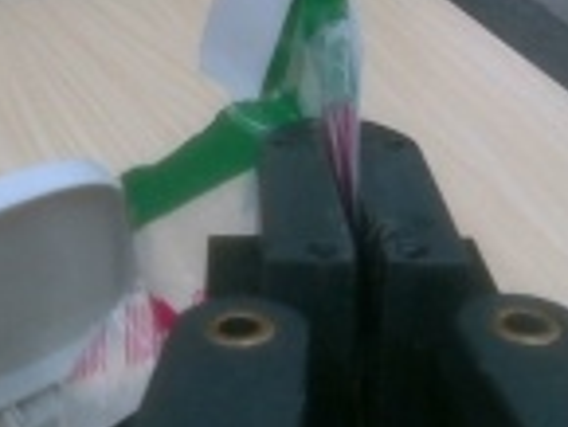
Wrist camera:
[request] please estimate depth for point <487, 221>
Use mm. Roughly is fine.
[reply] 482 mm
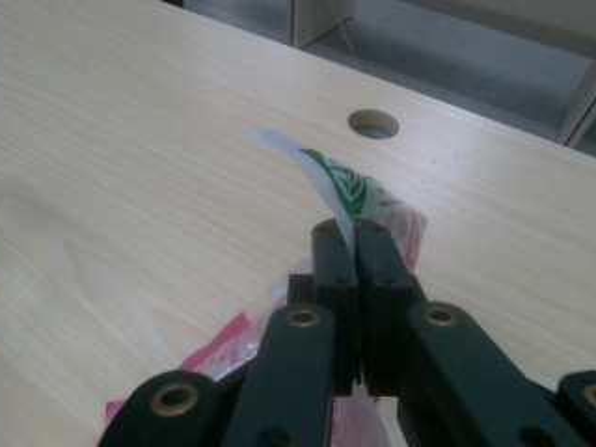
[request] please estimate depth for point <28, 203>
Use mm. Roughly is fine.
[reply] 297 mm
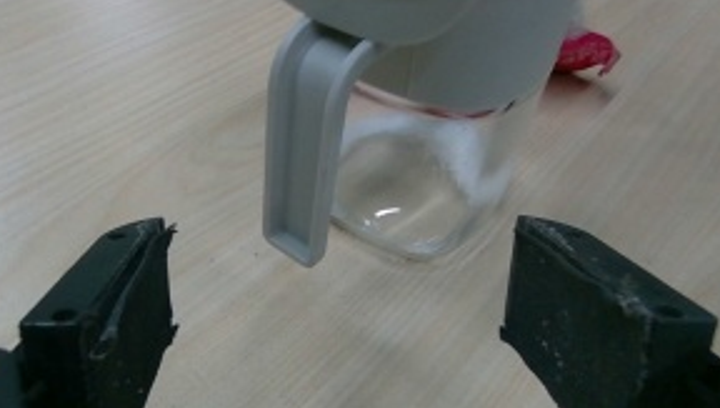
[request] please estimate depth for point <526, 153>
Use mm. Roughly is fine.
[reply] 261 mm
